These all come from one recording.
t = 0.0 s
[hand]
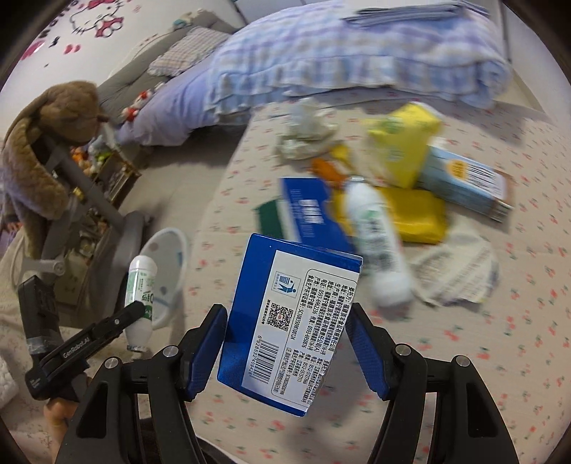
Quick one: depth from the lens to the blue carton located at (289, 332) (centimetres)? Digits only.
9.2

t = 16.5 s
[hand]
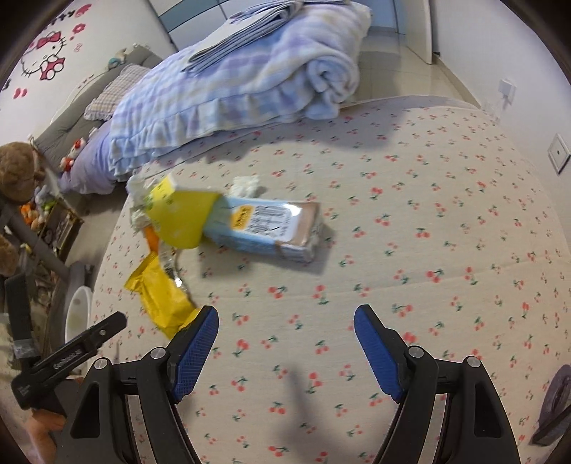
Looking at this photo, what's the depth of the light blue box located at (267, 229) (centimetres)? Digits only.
19.9

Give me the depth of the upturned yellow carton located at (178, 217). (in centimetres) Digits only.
18.5

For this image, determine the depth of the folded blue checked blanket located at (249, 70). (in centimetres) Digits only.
22.9

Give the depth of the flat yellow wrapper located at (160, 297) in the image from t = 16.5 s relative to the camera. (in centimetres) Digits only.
22.2

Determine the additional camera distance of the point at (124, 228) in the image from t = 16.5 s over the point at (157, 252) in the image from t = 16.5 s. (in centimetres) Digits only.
7.7

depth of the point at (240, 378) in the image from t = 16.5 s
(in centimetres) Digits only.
17.9

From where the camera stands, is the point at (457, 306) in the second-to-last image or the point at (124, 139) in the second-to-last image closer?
point at (457, 306) in the second-to-last image

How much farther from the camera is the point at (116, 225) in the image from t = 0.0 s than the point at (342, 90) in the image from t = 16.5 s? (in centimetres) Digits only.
60.9

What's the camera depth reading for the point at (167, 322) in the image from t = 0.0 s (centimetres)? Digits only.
28.7

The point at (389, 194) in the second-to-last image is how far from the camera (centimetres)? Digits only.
20.9

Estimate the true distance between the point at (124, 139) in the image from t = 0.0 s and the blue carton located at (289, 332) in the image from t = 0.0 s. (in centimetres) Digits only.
170.2

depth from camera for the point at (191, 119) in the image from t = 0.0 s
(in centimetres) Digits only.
69.1

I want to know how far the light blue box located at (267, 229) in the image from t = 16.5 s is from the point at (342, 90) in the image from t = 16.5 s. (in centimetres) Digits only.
20.6

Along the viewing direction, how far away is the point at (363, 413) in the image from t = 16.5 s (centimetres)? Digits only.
13.8

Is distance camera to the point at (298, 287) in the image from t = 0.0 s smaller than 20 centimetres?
Yes

